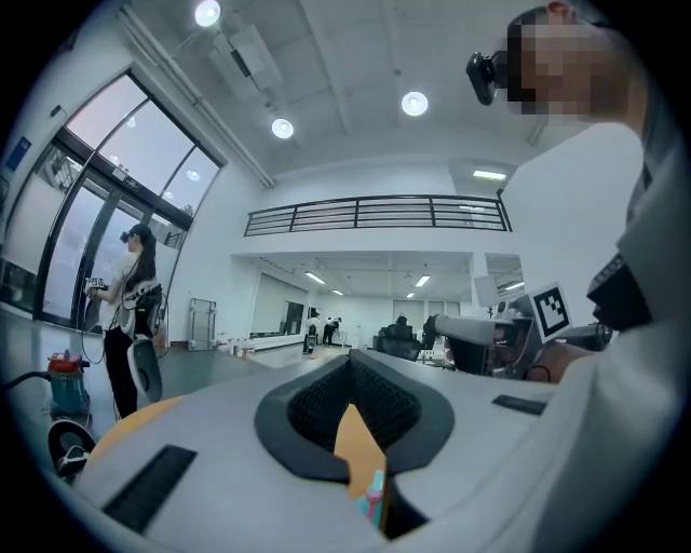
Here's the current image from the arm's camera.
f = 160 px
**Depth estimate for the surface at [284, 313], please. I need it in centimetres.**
Somewhere near 608.1 centimetres.

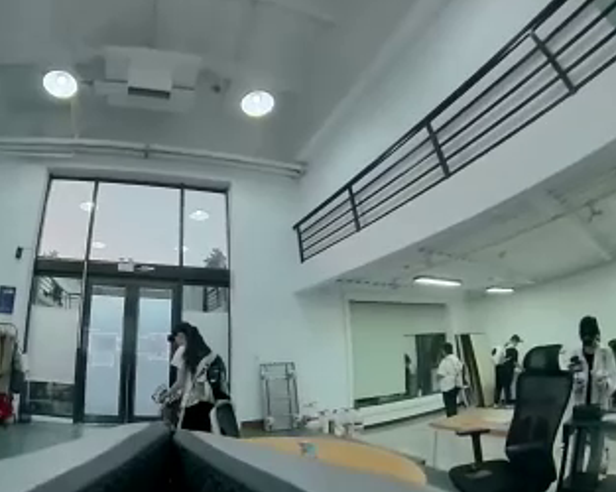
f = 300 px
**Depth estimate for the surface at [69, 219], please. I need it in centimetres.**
Somewhere near 390.2 centimetres.

